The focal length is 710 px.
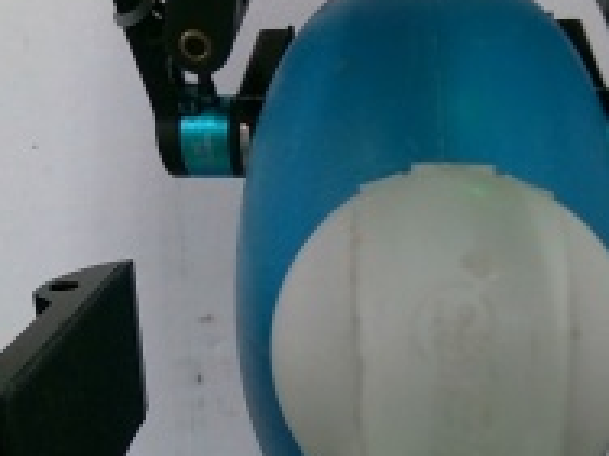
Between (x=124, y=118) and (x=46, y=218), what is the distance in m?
0.07

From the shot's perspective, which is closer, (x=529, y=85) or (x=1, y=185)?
(x=529, y=85)

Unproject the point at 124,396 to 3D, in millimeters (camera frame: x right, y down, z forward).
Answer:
(-27, 26, 106)

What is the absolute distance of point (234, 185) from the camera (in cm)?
37.3

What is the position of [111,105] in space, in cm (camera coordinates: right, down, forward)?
(-10.1, -6.4, 38.4)

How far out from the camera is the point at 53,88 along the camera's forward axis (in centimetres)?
38.9

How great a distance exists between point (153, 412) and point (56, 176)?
13.7cm

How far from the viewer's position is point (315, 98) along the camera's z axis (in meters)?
0.10

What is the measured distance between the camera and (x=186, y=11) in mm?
114

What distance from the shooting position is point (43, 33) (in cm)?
39.1

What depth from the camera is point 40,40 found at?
0.39 metres

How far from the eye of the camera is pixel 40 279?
38.4cm

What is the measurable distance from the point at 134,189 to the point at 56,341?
0.30 m

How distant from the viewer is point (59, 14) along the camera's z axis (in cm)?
39.1

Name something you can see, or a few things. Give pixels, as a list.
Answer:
- cap (458, 370)

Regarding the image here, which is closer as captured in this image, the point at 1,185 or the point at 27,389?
the point at 27,389

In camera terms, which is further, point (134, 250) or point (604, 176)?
point (134, 250)

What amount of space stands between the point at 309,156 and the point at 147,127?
11.96 inches
